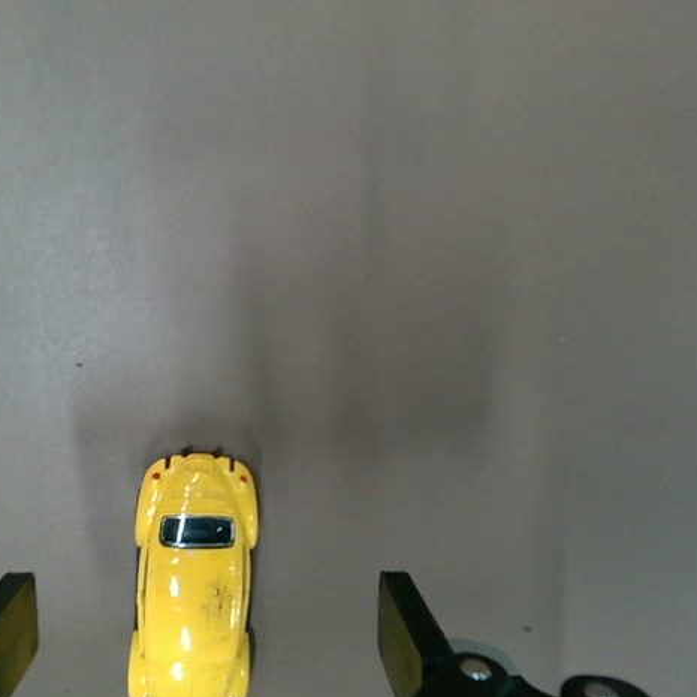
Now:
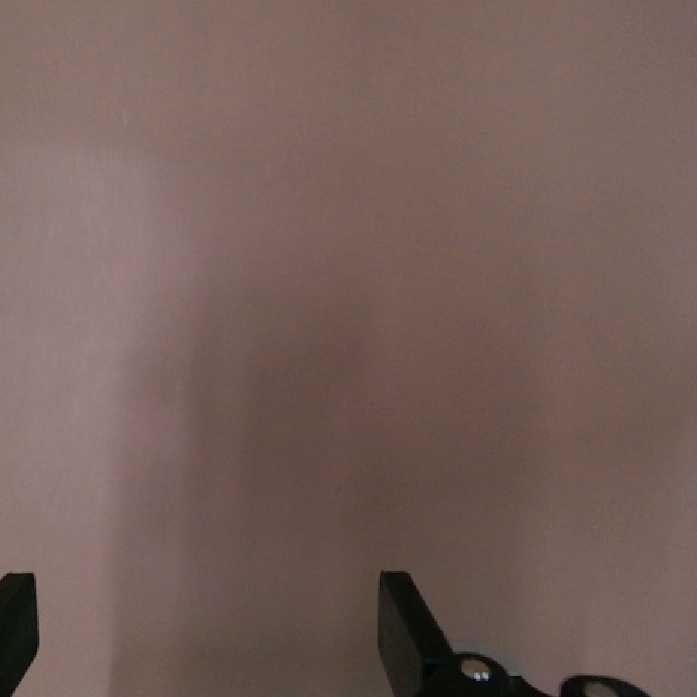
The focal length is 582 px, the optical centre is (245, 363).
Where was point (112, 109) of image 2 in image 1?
out of view
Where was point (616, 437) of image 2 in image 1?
[579, 216]
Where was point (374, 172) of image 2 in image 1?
out of view
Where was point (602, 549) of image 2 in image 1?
[569, 421]
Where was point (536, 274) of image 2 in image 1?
out of view
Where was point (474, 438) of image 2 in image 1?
[301, 250]
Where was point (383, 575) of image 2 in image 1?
on the gripper
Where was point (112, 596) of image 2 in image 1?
out of view
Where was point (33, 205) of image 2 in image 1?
out of view
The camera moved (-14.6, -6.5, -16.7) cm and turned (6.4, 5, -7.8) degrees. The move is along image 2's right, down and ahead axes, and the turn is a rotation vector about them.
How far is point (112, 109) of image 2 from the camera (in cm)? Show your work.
In image 1: out of view, so can't triangulate
Depth ≈ 33.8 cm
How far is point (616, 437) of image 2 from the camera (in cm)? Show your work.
In image 1: (579, 216)
Lens distortion: small
Corrected for the turn = (579, 216) rotated by (-6.4, -5, 7.8) degrees = (521, 328)
Shift in y = 328 − 437 = -109 px
Pixels from centre = 328 − 363 = -35 px
Depth = (focal length × move down − pixels from centre × move ahead) / shift = (582 × (-6.5) − (-35) × (-16.7)) / (-109) = (-3783 − 584.5) / (-109) = -4367.5 / (-109) = 40.1 cm
